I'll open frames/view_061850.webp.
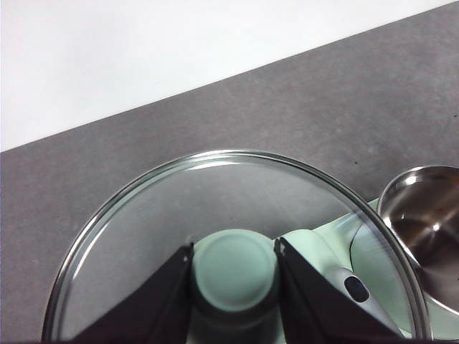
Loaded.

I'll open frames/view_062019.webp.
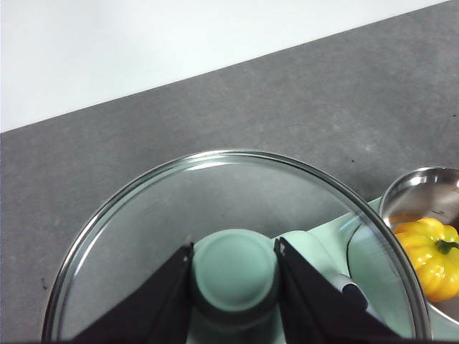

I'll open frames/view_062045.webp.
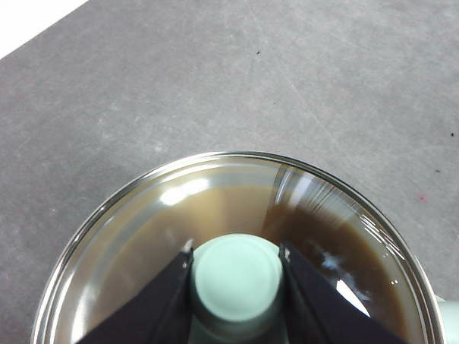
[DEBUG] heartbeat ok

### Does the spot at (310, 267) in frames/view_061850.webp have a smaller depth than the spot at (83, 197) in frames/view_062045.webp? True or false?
True.

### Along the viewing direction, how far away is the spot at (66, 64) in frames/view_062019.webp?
48.7cm.

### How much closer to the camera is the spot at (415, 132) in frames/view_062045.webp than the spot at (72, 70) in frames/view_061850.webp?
14.0cm.

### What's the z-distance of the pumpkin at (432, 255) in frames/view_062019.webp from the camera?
31.4cm.

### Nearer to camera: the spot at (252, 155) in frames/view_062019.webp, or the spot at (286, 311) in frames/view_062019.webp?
The spot at (286, 311) in frames/view_062019.webp.

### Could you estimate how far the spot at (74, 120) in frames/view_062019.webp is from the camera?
54.7cm.

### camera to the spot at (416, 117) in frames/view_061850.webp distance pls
58.7cm.

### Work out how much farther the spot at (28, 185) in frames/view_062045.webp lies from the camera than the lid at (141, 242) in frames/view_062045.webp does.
19.8cm.

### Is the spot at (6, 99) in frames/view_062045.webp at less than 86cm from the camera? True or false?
True.

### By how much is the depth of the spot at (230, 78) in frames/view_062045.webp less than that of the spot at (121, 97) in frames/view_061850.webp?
15.6cm.

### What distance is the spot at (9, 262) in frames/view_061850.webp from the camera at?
43.8cm.

